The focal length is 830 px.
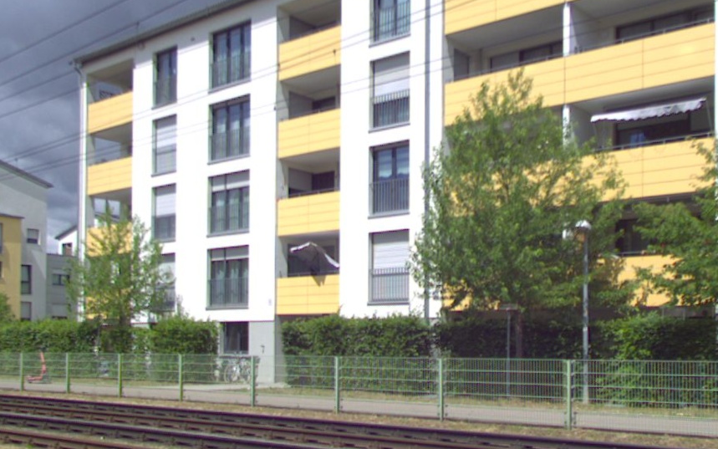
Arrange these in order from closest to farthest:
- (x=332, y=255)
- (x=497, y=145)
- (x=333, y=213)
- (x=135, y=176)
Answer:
(x=497, y=145) < (x=333, y=213) < (x=332, y=255) < (x=135, y=176)

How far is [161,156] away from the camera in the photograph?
34.7 m

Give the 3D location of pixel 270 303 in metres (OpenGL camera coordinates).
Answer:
(-3.14, -2.76, -29.50)

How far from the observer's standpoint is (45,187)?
2572 inches

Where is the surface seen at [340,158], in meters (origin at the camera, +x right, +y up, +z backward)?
(-0.64, 2.22, -30.04)

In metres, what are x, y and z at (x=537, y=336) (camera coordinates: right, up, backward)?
(4.41, -2.70, -20.46)

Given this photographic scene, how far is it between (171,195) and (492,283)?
59.3 feet

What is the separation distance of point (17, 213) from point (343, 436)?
2240 inches

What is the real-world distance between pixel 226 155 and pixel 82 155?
962 centimetres

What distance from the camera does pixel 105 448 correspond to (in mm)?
10999

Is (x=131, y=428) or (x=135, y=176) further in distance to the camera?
(x=135, y=176)

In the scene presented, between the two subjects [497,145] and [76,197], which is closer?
[497,145]

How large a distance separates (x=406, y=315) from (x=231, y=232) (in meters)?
8.96

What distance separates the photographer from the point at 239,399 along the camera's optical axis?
799 inches

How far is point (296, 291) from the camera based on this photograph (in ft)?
95.0

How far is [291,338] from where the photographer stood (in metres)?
24.8

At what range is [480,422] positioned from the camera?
14.3 m

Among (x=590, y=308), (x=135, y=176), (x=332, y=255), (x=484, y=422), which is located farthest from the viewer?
(x=135, y=176)

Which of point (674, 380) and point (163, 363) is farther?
point (163, 363)

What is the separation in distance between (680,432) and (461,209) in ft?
29.3

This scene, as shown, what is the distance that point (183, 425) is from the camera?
14.7 meters

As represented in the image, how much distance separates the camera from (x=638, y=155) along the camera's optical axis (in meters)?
21.6

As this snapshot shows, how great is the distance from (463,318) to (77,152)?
74.6 feet
